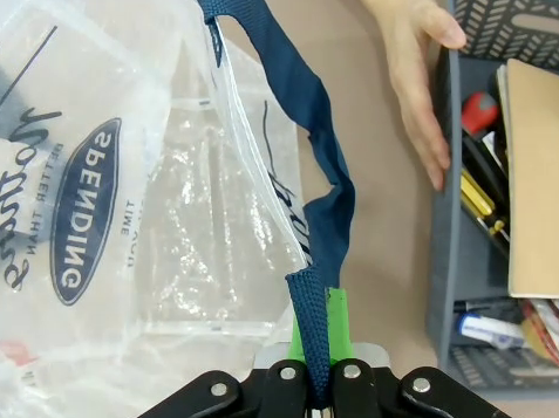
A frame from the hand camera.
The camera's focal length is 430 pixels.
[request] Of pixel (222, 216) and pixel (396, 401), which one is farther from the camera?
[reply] Pixel (222, 216)
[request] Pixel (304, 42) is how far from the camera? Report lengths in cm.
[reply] 42.1 centimeters
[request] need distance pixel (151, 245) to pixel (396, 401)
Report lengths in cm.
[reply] 33.0 centimeters
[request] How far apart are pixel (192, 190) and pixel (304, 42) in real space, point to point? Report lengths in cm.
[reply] 19.1 centimeters
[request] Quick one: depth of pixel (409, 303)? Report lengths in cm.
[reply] 37.6 centimeters
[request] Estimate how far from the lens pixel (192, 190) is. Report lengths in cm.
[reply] 39.5 centimeters
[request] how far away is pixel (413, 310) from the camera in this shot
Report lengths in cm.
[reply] 37.4 centimeters
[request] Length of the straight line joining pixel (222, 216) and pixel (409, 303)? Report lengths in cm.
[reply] 19.2 centimeters
